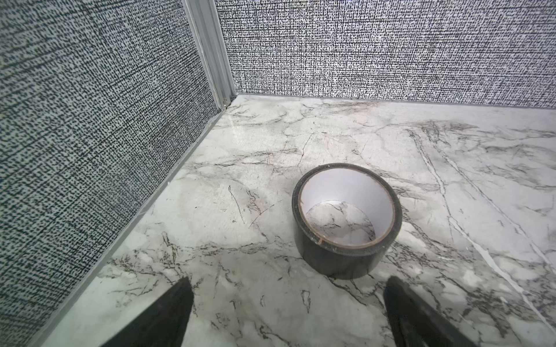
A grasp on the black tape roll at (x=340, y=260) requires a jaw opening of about 85 mm.
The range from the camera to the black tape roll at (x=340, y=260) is 151 mm.
